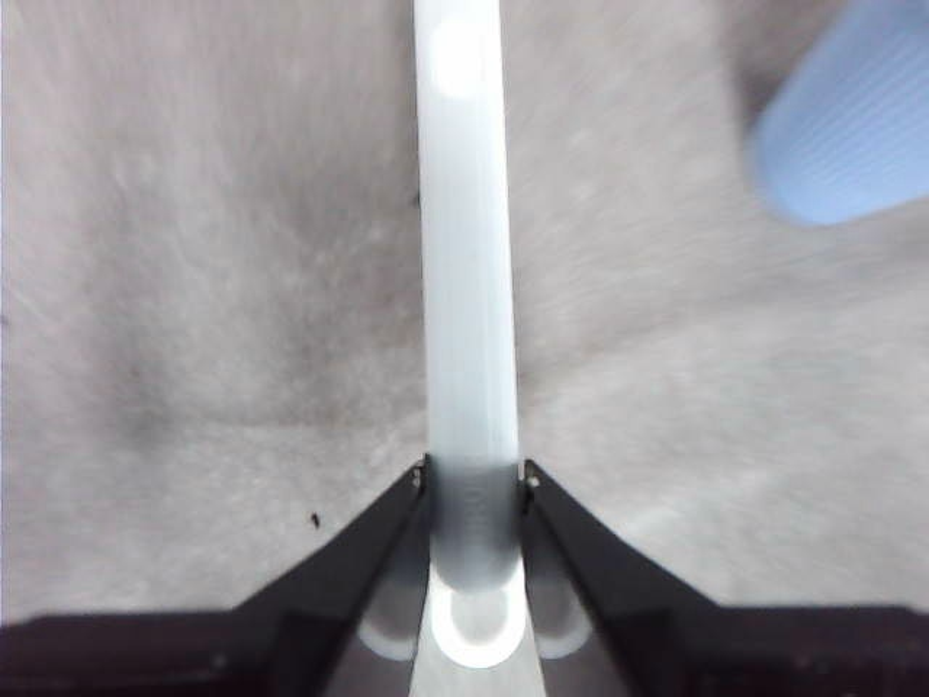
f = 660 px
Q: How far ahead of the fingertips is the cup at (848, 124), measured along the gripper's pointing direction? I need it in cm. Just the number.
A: 10.8
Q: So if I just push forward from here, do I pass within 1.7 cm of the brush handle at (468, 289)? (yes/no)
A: no
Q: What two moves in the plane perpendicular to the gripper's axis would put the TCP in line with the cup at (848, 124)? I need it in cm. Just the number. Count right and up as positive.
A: (11.9, 6.5)
